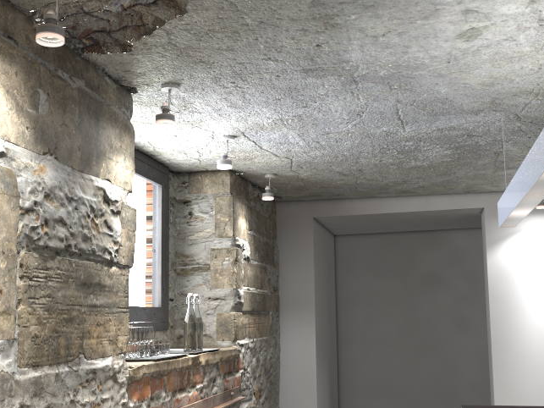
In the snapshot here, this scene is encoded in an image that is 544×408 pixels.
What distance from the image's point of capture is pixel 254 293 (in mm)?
4941

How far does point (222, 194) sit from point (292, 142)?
32.4 inches

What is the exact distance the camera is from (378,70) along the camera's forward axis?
2.80m

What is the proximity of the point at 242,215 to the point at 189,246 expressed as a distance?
40 cm

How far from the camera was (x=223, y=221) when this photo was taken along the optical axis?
4.56 meters

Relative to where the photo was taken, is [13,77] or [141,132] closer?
[13,77]

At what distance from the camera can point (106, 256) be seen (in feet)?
8.79

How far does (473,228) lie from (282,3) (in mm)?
5134

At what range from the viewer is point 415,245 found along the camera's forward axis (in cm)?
701

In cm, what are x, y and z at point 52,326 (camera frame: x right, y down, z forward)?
(-67, 38, 230)

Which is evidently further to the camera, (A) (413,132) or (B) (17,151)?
(A) (413,132)

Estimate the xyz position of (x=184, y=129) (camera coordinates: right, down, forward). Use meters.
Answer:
(-0.42, -0.36, 3.64)

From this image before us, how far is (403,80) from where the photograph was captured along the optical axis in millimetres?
2931

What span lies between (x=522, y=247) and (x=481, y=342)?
5.14 ft

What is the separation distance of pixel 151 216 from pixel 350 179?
1.45 metres

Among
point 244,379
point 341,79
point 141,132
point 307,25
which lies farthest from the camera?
point 244,379

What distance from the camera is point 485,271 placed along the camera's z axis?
18.9ft

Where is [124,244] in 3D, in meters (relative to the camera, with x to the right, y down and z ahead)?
(-0.56, 0.15, 2.85)

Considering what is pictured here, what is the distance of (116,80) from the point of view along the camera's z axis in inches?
114

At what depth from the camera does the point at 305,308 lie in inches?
227

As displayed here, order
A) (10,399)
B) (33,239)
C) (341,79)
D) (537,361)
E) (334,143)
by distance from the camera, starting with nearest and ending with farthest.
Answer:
(10,399), (33,239), (341,79), (334,143), (537,361)

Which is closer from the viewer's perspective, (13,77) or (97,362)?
(13,77)

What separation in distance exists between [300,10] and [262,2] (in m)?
0.13
